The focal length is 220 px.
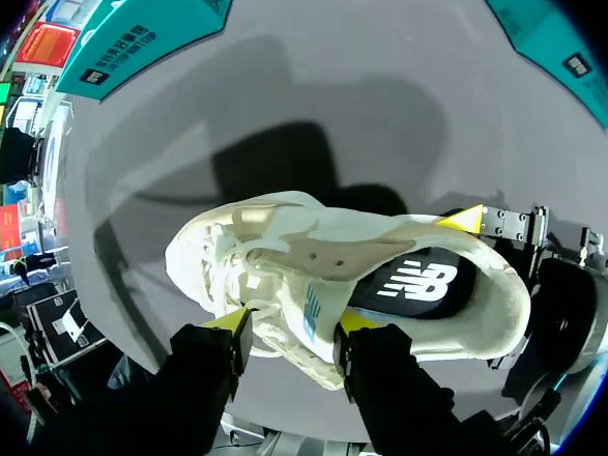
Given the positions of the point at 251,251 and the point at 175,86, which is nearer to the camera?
the point at 251,251

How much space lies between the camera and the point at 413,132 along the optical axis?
0.542 feet

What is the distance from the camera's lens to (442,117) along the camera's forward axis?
155 millimetres

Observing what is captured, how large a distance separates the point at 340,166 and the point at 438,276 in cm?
12.1

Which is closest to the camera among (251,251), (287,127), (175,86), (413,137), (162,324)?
(251,251)

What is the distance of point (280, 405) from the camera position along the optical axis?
244mm

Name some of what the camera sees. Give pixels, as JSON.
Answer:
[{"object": "tongue", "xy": [305, 319]}]

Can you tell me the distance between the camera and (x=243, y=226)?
0.472 ft

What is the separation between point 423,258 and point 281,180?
0.453 ft

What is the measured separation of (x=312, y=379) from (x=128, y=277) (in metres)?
0.333

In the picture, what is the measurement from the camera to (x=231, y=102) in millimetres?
200

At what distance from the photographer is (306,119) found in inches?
7.33

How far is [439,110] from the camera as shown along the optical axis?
0.508ft

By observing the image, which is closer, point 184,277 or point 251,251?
point 251,251

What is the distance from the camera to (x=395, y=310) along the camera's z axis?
0.483 feet

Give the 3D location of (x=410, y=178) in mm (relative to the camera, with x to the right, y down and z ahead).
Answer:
(93, -43, 173)

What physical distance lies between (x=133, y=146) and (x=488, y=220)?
1.404 feet

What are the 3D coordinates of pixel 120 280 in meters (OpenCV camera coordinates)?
(-0.340, 0.096, 0.293)
